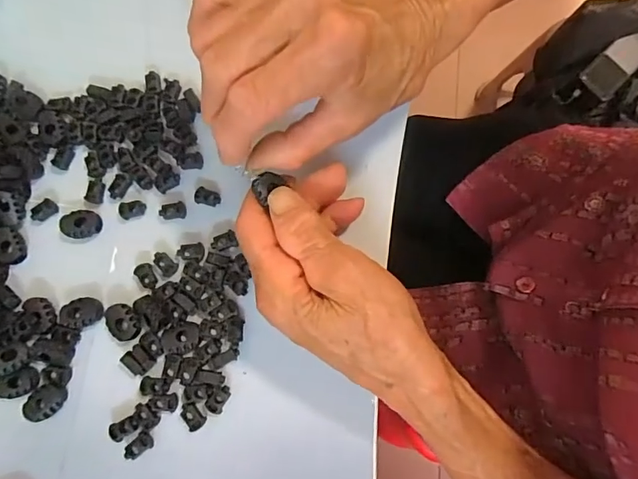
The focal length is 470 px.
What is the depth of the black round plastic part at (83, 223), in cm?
27.7
